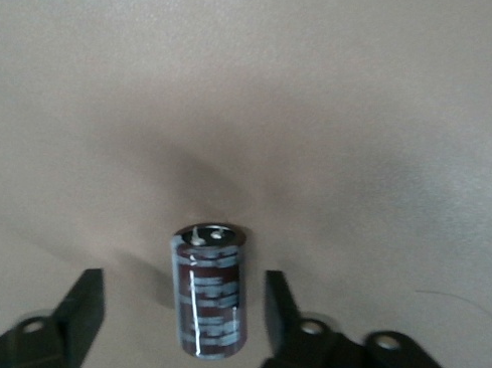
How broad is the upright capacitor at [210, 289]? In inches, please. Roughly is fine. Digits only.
1
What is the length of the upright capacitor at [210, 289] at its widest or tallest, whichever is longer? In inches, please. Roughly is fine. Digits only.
2
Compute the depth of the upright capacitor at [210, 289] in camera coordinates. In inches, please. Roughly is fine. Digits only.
6
